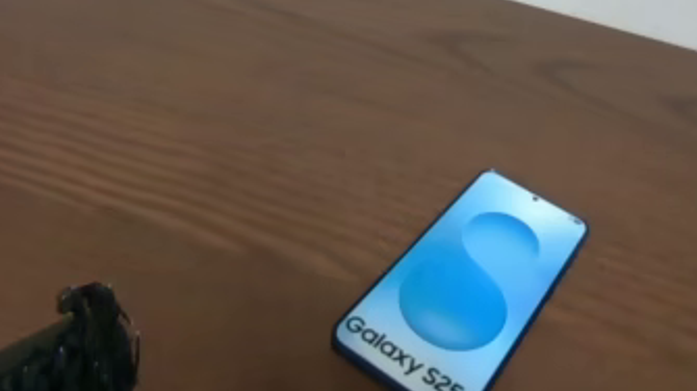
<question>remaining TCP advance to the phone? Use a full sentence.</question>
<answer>Only counting the approach direction, the phone is forward of the fingertip plane by 17.5 centimeters.</answer>
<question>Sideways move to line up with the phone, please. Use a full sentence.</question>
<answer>Relative to the jaws, the side-to-side position of the phone is 0.8 centimeters left.</answer>
